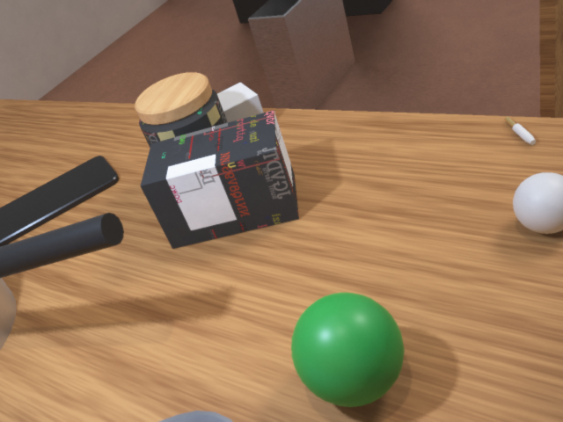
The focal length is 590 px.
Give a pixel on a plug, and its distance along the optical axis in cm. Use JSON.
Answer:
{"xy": [521, 131], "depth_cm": 51.9}

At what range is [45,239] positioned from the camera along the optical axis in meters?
0.39

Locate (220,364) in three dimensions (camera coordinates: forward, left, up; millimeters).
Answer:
(415, 43, -109)

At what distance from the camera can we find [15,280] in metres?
0.56

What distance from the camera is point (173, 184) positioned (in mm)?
488

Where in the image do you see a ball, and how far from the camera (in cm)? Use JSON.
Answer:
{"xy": [347, 349], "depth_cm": 32.3}

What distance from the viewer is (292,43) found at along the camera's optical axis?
1.86 m

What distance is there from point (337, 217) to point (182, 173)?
136 mm

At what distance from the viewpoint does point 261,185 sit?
493 mm

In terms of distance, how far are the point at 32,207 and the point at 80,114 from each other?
234 millimetres

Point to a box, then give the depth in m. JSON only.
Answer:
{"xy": [221, 181], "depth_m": 0.488}

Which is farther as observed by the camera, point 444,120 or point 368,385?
point 444,120

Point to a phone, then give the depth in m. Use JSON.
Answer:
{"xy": [48, 201], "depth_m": 0.648}

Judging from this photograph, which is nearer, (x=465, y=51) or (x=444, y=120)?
(x=444, y=120)

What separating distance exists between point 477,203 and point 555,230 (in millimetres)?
71

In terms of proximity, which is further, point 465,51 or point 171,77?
point 465,51

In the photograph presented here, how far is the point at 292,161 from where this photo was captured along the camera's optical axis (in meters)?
0.59

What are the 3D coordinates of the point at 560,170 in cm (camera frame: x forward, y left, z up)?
(47.8, -22.0, 3.2)

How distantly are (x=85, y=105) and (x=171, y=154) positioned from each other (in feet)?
1.35

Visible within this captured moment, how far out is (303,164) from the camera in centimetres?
58.1

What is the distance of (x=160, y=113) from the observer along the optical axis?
0.53 meters
